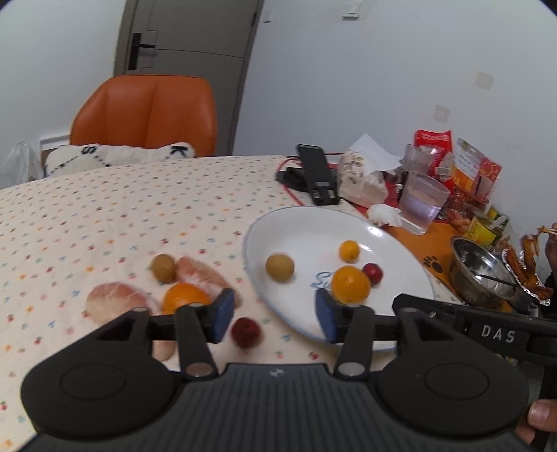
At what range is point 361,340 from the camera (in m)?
0.074

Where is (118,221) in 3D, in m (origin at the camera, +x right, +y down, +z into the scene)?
(-0.197, -0.014, 0.280)

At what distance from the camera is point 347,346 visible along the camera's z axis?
71 millimetres

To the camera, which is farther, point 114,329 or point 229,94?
point 229,94

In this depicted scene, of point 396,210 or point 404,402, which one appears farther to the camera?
point 396,210

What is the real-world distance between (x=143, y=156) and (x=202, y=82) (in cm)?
28.2

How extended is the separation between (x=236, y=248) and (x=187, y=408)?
0.250 m

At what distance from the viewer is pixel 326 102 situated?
3.478ft

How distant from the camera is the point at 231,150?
1.856 m

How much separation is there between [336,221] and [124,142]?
69.0cm

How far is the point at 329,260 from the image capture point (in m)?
0.298

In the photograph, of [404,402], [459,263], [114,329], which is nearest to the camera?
[404,402]

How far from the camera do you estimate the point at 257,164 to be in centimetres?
51.7

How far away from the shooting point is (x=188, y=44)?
1.215 meters

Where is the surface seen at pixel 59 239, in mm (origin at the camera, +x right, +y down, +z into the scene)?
(-256, 9, 225)

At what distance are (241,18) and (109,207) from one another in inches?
66.04

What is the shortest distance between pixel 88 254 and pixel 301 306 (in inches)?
9.03

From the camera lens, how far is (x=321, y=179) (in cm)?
44.5

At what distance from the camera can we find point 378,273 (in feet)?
0.863

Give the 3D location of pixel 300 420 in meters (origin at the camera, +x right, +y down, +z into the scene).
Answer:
(0.005, 0.039, 0.043)

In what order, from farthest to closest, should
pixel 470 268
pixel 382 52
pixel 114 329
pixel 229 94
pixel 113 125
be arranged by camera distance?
pixel 229 94 → pixel 382 52 → pixel 113 125 → pixel 470 268 → pixel 114 329

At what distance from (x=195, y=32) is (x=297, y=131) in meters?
0.943

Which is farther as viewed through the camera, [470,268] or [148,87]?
[148,87]
